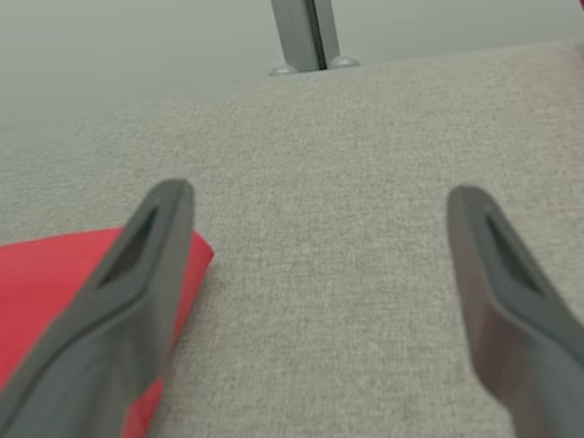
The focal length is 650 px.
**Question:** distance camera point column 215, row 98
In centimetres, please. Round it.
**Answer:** 42 centimetres.

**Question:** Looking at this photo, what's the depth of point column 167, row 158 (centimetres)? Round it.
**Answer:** 35 centimetres.

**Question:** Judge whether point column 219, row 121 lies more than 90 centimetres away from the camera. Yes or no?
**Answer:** No.

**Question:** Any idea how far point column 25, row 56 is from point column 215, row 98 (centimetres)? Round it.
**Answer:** 47 centimetres.

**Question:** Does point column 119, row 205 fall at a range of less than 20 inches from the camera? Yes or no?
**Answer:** Yes.

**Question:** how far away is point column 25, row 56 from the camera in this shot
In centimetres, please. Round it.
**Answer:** 78 centimetres.

